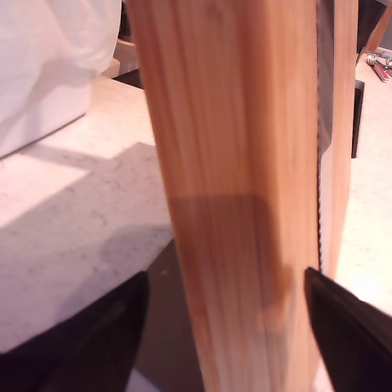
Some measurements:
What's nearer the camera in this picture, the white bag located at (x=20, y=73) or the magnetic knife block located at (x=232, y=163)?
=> That's the magnetic knife block.
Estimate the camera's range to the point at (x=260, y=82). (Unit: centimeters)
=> 9.1 centimeters, roughly.
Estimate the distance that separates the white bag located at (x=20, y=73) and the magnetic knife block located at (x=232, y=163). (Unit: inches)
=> The distance is about 10.4 inches.
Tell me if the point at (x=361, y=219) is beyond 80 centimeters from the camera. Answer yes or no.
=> no
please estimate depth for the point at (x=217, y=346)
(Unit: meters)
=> Its depth is about 0.131 meters.
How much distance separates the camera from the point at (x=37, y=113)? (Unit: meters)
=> Around 0.347 meters.
